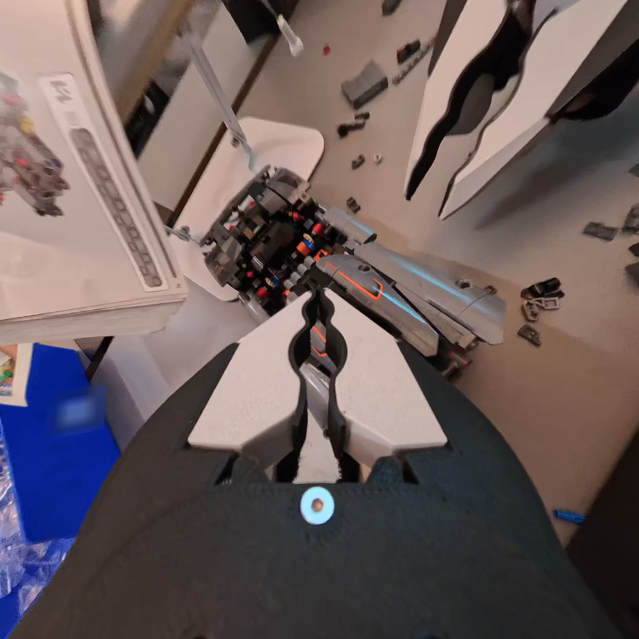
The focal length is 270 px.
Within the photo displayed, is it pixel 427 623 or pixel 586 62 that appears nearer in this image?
pixel 427 623

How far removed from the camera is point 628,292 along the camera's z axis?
0.178 m

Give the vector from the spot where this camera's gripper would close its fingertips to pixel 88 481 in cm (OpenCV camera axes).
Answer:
(-24.4, 18.6, 13.1)

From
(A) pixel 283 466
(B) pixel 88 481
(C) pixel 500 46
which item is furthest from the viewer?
(B) pixel 88 481

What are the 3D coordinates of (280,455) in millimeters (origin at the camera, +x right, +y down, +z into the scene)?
(-11, 38, 75)

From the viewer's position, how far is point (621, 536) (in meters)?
0.148

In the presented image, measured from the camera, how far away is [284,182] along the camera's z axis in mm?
248

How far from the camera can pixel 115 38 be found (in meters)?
0.160

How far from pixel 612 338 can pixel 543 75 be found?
16.3cm

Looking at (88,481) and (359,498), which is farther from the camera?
(88,481)

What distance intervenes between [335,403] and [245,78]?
1.638 feet

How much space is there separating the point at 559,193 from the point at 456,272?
92mm

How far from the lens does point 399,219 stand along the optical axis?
253 mm

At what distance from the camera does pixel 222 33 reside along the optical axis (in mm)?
434

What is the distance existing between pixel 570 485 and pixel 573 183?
0.701 feet

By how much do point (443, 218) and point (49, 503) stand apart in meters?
0.407

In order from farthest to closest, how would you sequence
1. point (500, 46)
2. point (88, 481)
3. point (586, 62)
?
point (88, 481) → point (500, 46) → point (586, 62)

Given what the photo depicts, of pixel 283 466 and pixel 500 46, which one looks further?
pixel 283 466

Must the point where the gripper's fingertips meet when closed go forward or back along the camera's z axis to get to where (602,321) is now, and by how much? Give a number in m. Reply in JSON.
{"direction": "forward", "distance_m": 0.029}

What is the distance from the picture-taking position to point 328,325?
0.347ft

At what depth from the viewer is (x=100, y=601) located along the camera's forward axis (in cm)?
3.9

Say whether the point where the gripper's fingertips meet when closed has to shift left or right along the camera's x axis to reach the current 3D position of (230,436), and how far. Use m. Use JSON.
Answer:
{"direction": "left", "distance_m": 0.022}

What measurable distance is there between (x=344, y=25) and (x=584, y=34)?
336 millimetres

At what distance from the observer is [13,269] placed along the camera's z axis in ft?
0.541

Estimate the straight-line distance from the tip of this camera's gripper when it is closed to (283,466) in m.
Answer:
0.174

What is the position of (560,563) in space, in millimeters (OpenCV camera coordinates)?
(41, 41, 45)

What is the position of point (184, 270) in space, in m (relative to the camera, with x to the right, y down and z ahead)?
(-0.178, -0.065, 0.353)
